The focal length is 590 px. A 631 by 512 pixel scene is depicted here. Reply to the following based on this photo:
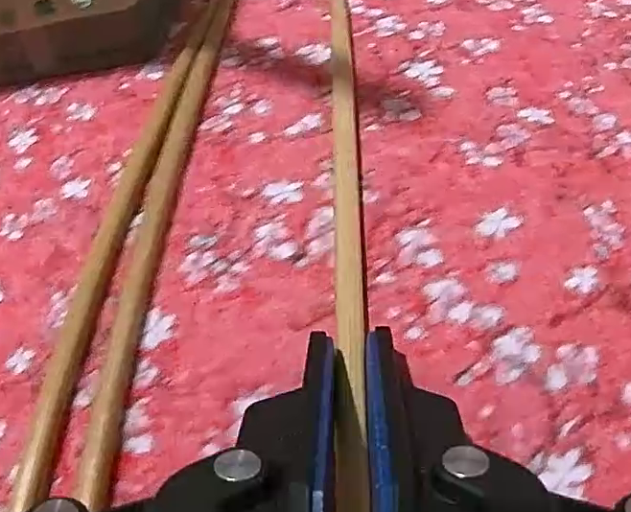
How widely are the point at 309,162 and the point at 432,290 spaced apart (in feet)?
0.175

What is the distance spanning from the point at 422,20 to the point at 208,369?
0.467 ft

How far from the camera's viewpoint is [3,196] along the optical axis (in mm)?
176

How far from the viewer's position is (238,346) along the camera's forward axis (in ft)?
0.446

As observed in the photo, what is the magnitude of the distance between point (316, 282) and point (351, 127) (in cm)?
5.2

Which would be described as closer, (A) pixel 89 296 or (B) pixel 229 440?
(B) pixel 229 440

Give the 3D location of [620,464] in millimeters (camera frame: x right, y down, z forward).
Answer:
(63, 45, 107)

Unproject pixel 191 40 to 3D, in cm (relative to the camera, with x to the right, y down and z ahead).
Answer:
(-4.6, -7.7, 20.0)

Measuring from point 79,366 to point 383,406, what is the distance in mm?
82

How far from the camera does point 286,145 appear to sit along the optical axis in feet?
0.559

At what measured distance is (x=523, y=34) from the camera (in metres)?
0.188

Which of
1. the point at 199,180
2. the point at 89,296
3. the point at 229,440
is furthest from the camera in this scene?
the point at 199,180

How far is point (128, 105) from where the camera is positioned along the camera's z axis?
0.631ft

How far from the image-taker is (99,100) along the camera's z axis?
197 mm

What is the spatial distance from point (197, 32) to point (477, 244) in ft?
0.426

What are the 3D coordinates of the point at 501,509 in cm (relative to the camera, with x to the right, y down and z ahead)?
(2.3, 3.3, 6.8)

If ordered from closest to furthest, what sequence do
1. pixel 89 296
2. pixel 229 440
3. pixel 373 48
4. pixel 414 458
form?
pixel 414 458 < pixel 229 440 < pixel 89 296 < pixel 373 48

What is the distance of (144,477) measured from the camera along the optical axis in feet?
0.396

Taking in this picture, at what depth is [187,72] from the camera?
194mm

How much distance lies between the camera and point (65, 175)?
0.177 meters

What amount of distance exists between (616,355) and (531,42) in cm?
11.6

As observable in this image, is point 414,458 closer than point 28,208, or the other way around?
point 414,458

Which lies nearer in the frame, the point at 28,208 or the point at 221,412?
the point at 221,412
